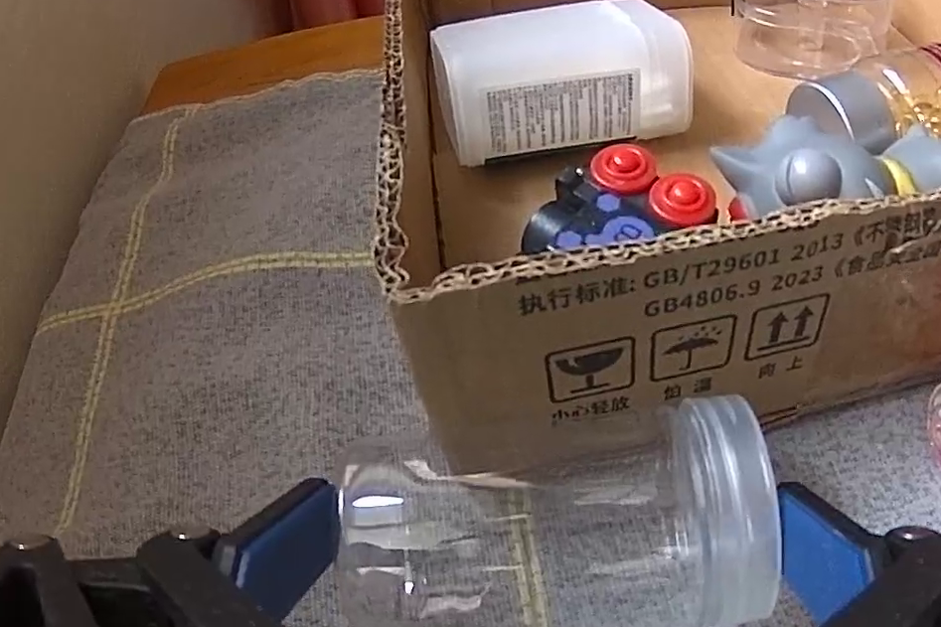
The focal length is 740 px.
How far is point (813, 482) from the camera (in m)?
0.194
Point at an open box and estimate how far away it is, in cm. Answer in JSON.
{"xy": [763, 244], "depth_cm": 14.9}
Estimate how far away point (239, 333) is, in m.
0.234
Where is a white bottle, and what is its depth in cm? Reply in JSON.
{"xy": [564, 80], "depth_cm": 23.4}
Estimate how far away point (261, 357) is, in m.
0.227
